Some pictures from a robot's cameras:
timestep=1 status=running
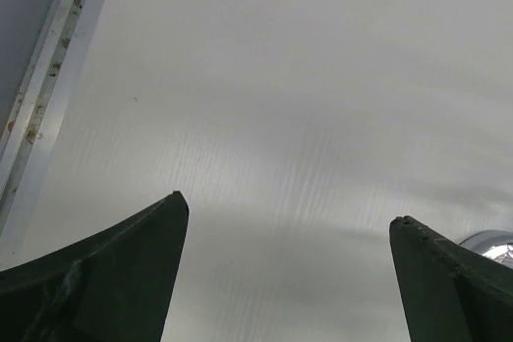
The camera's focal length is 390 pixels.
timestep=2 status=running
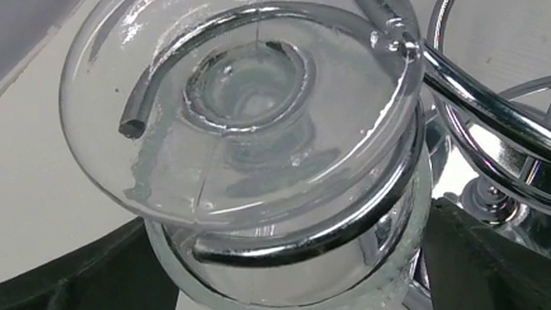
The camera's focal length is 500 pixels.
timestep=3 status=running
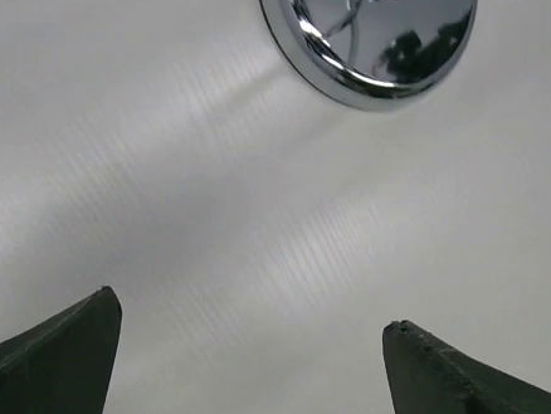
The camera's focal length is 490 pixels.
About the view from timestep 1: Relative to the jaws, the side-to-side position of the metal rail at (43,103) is 206 millimetres to the left.
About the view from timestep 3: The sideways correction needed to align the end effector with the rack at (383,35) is 72 millimetres to the right.
